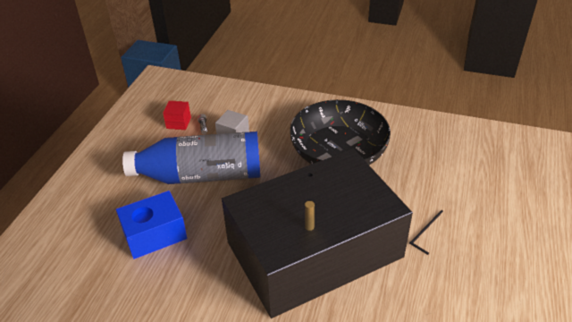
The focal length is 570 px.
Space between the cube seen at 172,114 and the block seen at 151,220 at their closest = 15 cm
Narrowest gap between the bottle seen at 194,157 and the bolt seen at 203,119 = 5 cm
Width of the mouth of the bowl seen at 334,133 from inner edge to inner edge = 12 cm
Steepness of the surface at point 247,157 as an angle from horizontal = 54°
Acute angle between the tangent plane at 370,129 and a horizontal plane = 43°
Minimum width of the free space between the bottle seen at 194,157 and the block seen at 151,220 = 3 cm
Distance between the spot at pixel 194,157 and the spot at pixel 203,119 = 13 cm
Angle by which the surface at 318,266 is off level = 90°
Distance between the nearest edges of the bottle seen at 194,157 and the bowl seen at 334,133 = 4 cm
